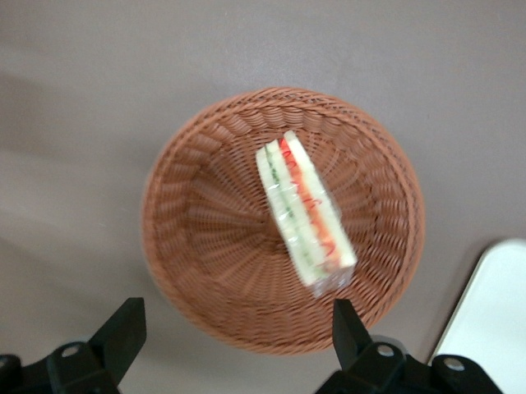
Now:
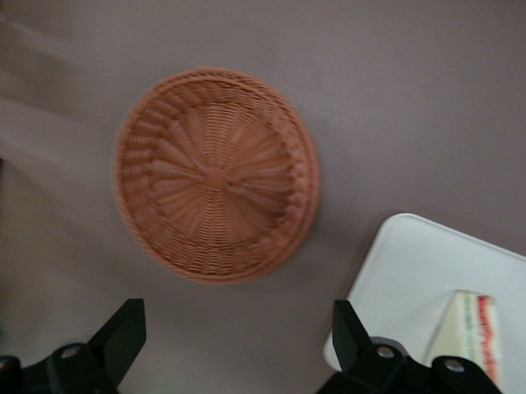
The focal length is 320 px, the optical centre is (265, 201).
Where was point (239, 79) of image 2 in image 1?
[317, 102]
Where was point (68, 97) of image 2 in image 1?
[55, 133]
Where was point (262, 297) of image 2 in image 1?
hidden
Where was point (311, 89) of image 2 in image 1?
[392, 103]
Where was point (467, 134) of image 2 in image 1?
out of view
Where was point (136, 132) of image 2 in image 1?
[168, 179]
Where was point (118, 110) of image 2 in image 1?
[130, 146]
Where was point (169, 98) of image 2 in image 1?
[211, 130]
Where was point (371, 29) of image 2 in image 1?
[471, 21]
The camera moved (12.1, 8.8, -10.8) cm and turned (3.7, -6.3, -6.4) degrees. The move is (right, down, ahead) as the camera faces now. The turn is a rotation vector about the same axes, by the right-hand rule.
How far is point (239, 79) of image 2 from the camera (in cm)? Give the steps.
In image 1: (317, 102)
Lens distortion: small
Without the rotation = (317, 102) rotated by (-3.7, 6.3, 6.4) degrees = (362, 130)
Shift in x = 362 - 239 = 123 px
Pixels from centre = 362 - 265 = 97 px
Depth = (focal length * move right - pixels from centre * move ahead) / shift = (320 * 12.1 - 97 * (-10.8)) / 123 = (3872 - (-1047.6)) / 123 = 4919.6 / 123 = 40.0 cm
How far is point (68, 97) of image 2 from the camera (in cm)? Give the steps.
In image 1: (55, 133)
Lens distortion: small
Without the rotation = (55, 133) rotated by (-3.7, 6.3, 6.4) degrees = (111, 138)
Shift in x = 111 - 68 = 43 px
Pixels from centre = 111 - 265 = -154 px
Depth = (focal length * move right - pixels from centre * move ahead) / shift = (320 * 12.1 - (-154) * (-10.8)) / 43 = (3872 - 1663.2) / 43 = 2208.8 / 43 = 51.4 cm
